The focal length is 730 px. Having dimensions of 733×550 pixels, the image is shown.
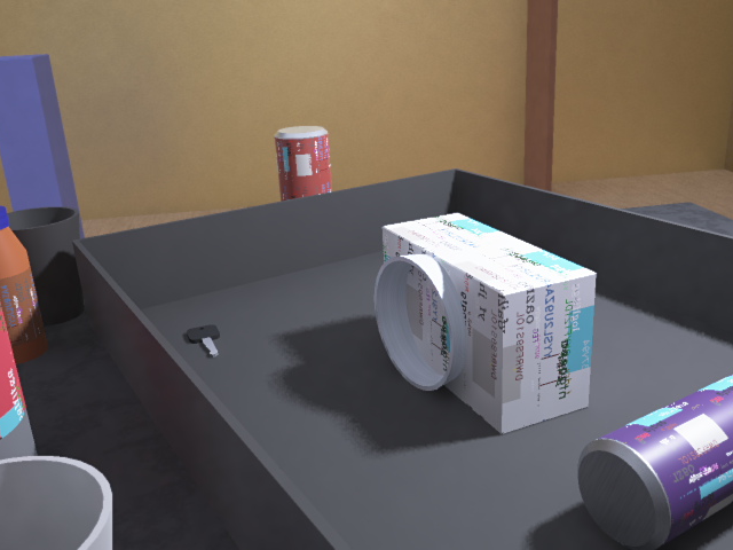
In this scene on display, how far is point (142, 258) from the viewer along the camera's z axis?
2.100ft

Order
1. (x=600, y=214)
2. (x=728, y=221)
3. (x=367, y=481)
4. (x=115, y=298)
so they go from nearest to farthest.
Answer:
1. (x=367, y=481)
2. (x=115, y=298)
3. (x=600, y=214)
4. (x=728, y=221)

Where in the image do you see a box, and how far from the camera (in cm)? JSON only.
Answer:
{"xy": [503, 317], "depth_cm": 40.6}

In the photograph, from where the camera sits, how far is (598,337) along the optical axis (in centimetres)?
54.8

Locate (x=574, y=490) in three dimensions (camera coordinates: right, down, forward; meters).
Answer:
(0.109, 0.113, 0.379)

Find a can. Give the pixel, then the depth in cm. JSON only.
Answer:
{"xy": [699, 454], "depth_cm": 32.5}

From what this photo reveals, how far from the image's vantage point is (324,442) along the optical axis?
17.14 inches

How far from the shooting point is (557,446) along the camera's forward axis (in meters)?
0.418

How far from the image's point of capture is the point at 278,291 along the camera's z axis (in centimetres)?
67.5

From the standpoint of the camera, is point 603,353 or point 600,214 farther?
point 600,214

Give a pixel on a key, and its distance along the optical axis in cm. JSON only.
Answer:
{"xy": [204, 337], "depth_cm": 57.9}

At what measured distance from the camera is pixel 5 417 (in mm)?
392

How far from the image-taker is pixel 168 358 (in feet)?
1.302

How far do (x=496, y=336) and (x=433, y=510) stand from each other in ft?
0.341

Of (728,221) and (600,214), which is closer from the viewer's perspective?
(600,214)

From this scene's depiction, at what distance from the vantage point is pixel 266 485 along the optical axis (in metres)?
0.296

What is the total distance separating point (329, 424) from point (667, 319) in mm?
292

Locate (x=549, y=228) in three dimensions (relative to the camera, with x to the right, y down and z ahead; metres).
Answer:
(0.173, -0.044, 0.688)

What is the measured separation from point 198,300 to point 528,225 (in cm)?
32.2
